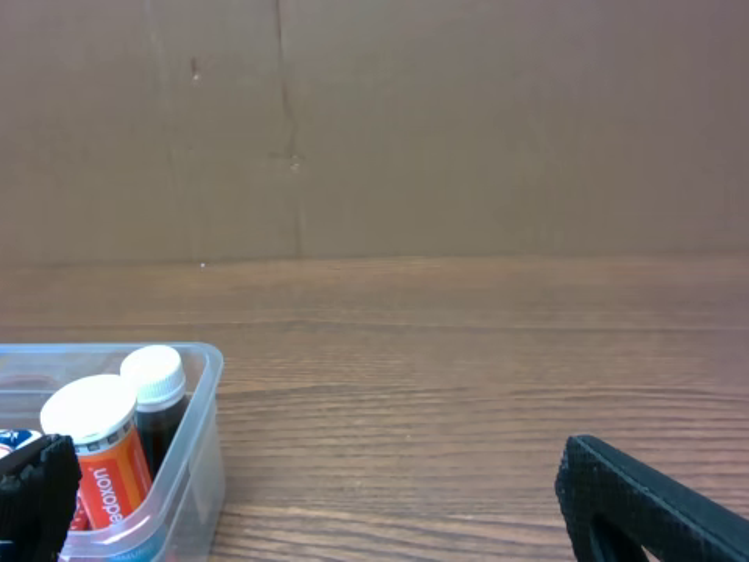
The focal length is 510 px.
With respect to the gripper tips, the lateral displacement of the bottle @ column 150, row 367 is eight centimetres to the left.
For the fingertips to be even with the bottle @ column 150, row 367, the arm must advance fourteen centimetres.
